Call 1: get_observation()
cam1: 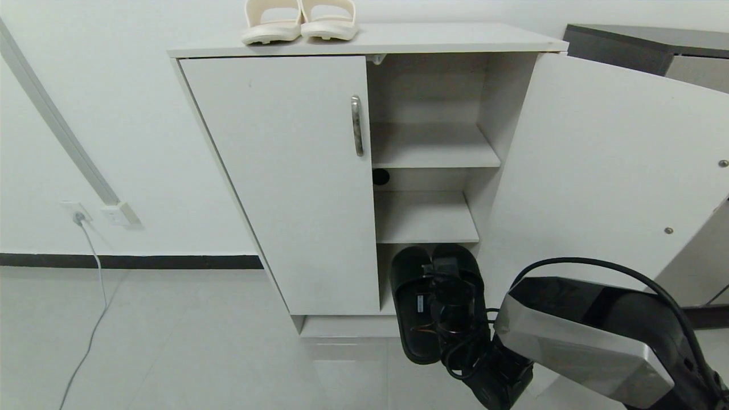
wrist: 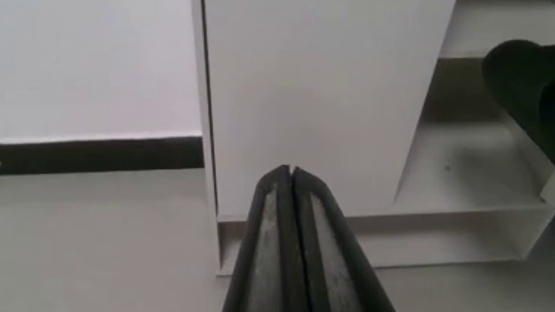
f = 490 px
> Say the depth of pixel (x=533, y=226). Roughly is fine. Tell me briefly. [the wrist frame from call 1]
Around 68 cm.
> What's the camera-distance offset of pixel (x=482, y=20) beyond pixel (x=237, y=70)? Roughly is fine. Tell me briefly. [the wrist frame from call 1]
Roughly 14 cm farther from the camera.
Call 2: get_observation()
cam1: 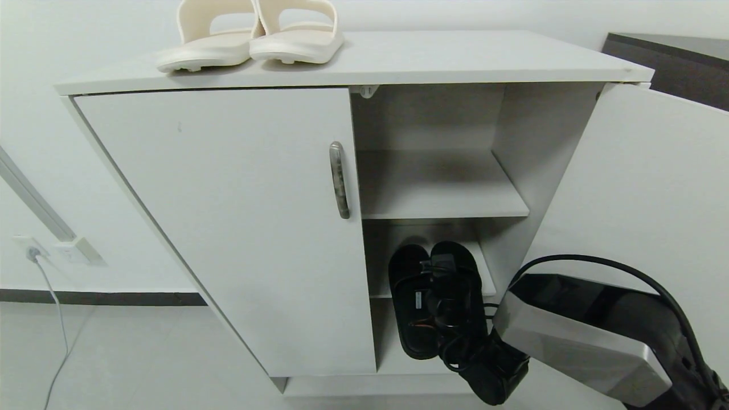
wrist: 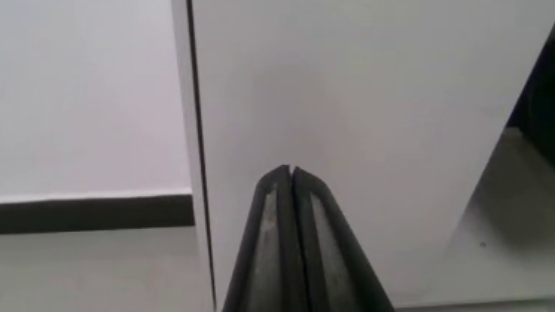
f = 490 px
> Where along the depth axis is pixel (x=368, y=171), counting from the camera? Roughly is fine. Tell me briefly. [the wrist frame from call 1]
Close to 56 cm.
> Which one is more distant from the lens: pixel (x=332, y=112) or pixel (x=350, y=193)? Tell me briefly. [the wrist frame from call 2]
Pixel (x=350, y=193) is the more distant one.
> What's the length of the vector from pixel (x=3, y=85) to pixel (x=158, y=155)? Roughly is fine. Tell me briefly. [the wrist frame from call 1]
roughly 24 cm
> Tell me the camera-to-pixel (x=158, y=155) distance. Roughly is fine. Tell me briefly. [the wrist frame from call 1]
That's 77 cm.
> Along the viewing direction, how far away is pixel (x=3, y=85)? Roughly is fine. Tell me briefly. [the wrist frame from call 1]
68 cm, roughly.
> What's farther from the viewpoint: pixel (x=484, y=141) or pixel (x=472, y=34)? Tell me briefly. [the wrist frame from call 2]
Pixel (x=484, y=141), by depth.
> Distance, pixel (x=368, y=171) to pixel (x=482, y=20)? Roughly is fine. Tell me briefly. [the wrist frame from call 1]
23 cm
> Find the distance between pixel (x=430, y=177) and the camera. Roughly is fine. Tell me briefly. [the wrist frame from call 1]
Estimated at 65 cm.
